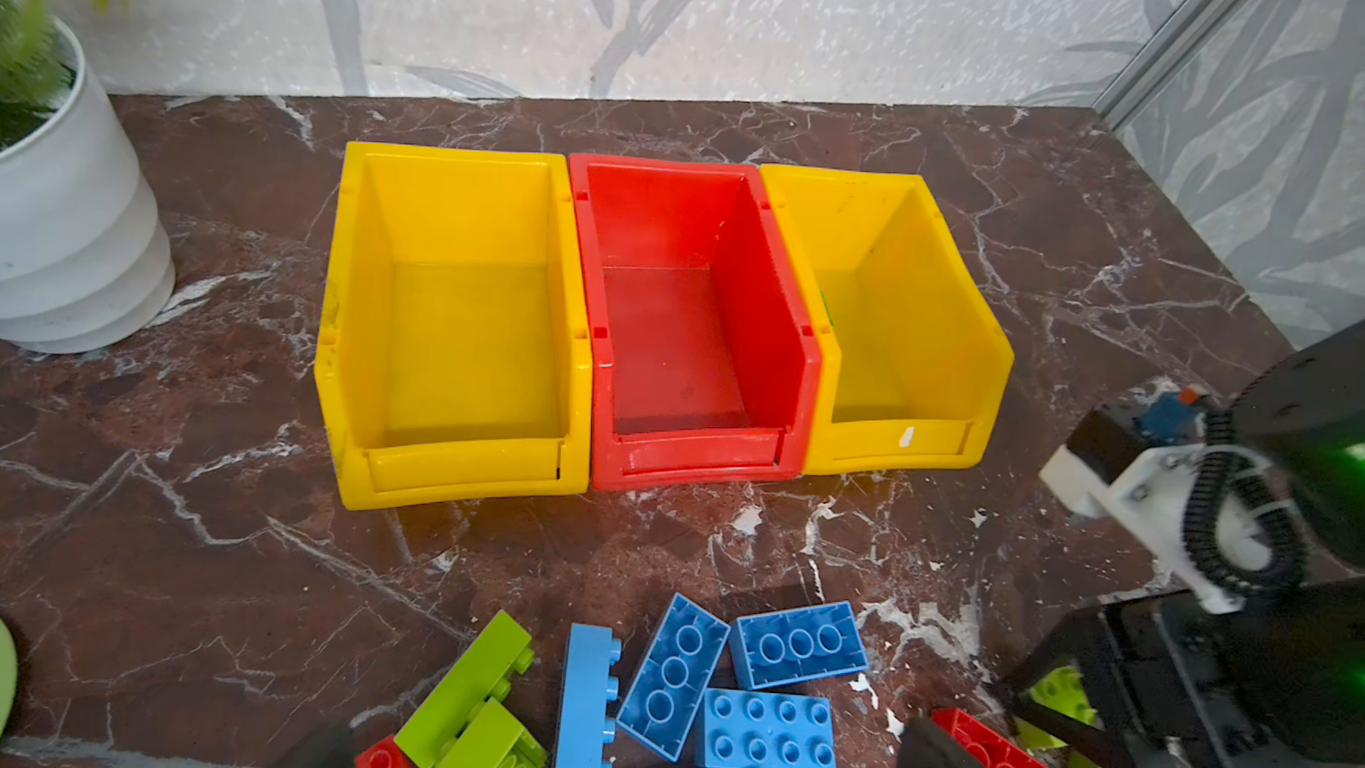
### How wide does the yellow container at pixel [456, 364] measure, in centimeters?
12.0 cm

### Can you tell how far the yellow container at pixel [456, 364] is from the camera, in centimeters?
33.7 cm

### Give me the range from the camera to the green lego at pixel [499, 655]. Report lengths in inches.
9.6 in

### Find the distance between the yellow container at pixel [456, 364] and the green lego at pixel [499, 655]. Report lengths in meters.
0.170 m

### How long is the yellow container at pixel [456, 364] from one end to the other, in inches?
7.2 in

